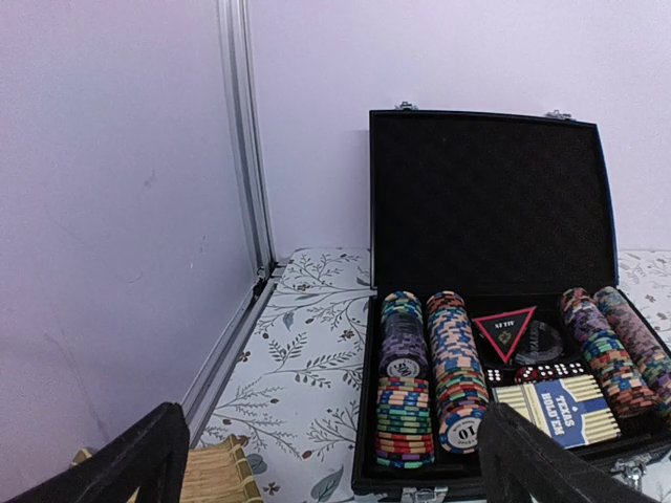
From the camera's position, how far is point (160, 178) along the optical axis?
31.3 centimetres

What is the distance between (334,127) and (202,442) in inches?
15.65

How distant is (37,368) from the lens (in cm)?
16.9

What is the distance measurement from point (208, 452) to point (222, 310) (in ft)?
0.777

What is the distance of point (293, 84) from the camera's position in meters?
0.444

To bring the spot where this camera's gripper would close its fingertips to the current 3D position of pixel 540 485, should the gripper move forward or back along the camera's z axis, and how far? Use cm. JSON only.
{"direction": "back", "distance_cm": 3.6}

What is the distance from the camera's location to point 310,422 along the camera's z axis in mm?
260

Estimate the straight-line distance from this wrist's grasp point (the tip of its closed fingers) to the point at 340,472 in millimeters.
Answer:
165

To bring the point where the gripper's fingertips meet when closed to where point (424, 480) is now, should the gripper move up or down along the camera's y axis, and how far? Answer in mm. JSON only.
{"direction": "down", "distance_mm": 88}

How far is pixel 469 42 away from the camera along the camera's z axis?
38.4 centimetres

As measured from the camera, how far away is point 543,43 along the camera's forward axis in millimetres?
363

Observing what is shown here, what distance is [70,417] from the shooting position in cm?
18.9

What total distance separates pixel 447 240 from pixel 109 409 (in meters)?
0.352

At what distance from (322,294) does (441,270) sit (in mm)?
147

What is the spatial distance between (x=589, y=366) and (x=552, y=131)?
0.868 feet

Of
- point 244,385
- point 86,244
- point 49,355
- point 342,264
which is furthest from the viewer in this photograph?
point 342,264

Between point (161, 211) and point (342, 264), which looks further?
point (342, 264)

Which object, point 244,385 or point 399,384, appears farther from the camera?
point 244,385

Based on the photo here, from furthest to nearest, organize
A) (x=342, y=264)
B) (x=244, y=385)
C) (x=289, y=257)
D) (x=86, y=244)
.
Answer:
(x=289, y=257)
(x=342, y=264)
(x=244, y=385)
(x=86, y=244)

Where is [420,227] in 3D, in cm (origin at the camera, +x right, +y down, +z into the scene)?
(9.1, -1.9, 36.3)

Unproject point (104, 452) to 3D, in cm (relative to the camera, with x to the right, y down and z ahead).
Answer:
(-5.2, 4.7, 6.1)

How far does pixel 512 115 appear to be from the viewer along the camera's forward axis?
36.0cm

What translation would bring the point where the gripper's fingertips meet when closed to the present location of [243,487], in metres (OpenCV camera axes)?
(-0.054, 0.094, 0.085)

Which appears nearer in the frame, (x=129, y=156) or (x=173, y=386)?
(x=129, y=156)

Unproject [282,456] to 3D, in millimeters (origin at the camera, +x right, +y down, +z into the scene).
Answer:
(-37, 155, 232)

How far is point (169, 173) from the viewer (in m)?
0.326

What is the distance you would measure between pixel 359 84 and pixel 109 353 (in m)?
0.412
